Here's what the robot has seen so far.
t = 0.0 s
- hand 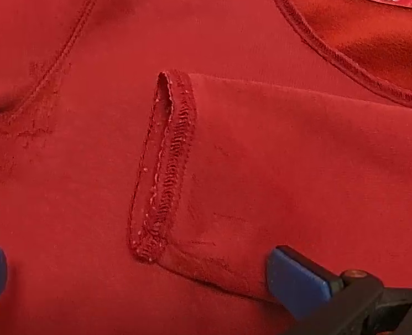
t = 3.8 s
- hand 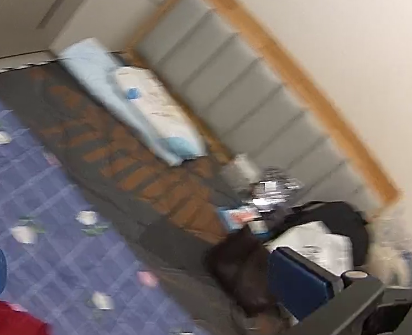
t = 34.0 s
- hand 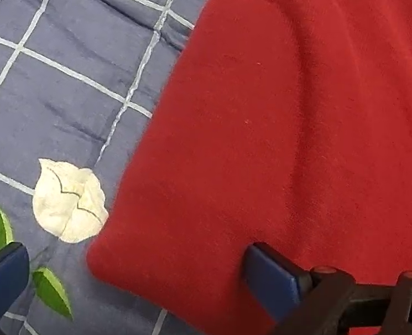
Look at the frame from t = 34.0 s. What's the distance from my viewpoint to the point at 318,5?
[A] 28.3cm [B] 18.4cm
[B]
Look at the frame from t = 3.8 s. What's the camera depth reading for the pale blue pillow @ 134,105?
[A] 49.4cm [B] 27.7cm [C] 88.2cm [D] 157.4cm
[D]
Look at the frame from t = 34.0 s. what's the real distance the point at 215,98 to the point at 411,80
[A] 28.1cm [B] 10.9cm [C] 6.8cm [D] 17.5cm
[B]
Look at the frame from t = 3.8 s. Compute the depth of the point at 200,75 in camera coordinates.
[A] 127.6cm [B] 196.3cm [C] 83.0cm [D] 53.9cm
[B]
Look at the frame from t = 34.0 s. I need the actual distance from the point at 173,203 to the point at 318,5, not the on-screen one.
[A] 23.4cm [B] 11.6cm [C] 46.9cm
[B]
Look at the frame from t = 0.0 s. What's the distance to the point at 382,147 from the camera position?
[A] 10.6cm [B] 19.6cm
[B]
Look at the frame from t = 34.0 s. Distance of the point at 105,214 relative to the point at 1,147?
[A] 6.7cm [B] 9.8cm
[A]
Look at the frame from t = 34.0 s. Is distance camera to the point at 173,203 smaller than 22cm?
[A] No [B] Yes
[B]
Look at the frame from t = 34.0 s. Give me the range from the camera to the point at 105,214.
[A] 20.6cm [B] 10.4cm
[A]
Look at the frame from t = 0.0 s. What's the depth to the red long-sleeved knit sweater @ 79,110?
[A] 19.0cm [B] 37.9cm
[A]
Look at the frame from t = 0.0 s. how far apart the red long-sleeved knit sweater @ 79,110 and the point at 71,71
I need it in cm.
2.3cm
